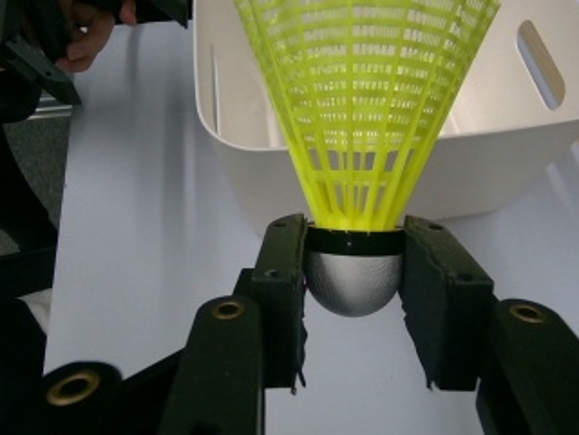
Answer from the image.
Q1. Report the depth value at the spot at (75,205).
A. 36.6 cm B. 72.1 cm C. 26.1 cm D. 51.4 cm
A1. A

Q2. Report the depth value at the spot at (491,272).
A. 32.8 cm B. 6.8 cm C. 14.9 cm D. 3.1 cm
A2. A

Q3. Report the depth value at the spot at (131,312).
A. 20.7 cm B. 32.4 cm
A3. B

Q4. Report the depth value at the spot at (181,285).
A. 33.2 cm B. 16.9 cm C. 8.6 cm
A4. A

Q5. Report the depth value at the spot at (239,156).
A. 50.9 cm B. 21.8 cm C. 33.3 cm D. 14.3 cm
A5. B

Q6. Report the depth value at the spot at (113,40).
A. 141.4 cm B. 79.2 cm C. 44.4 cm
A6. C

